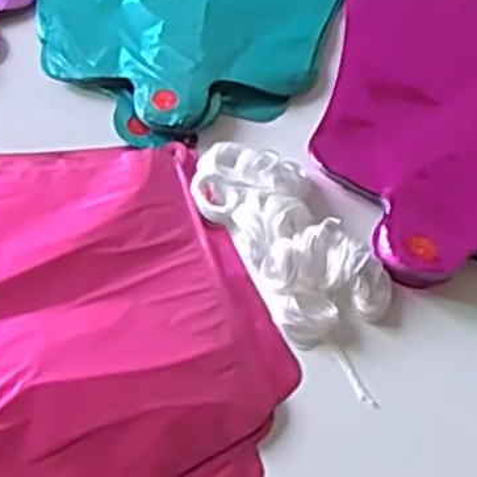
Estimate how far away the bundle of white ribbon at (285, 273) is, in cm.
44.9
